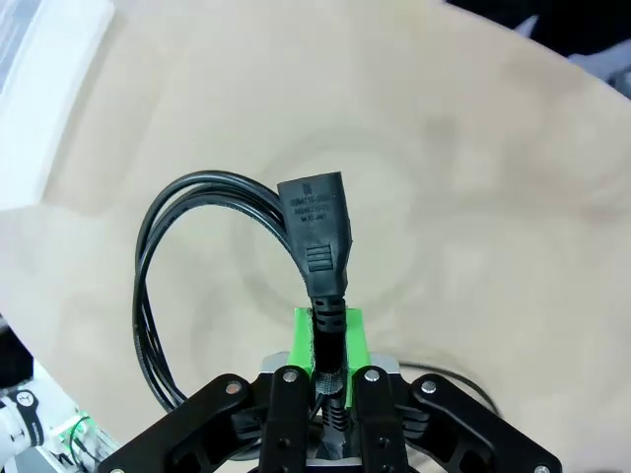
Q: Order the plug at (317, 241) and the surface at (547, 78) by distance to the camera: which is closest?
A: the plug at (317, 241)
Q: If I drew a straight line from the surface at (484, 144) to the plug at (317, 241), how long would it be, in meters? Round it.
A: about 0.19 m
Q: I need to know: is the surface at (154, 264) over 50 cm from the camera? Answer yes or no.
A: no
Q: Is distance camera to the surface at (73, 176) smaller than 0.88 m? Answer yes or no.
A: yes
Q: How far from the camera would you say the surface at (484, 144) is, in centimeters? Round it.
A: about 25 cm
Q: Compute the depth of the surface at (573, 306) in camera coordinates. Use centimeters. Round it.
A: about 23 cm
